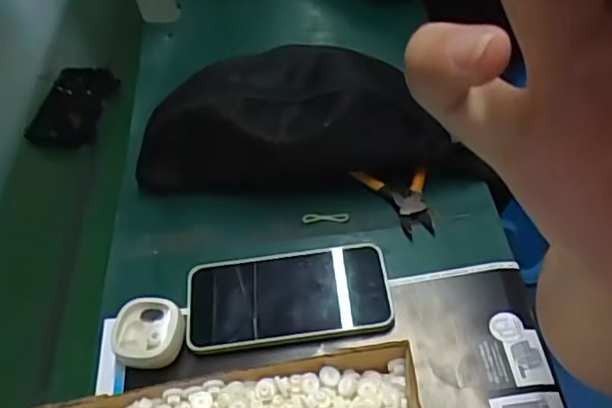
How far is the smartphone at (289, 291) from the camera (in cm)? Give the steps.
Opposite edges: (188, 312), (389, 286)
True size across the line of sight ≈ 16.5 cm
Apparent size = sqrt((389 - 188)^2 + (312 - 286)^2) = 203 px
Focal length ≈ 600 px
Distance from the camera = focal length * true size / apparent size = 600 * 16.5 / 203 = 48.8 cm
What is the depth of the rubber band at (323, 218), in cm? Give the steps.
Opposite edges: (301, 218), (349, 218)
True size across the line of sight ≈ 4.3 cm
Apparent size = 349 - 301 = 48 px
Distance from the camera = focal length * true size / apparent size = 600 * 4.3 / 48 = 53.8 cm
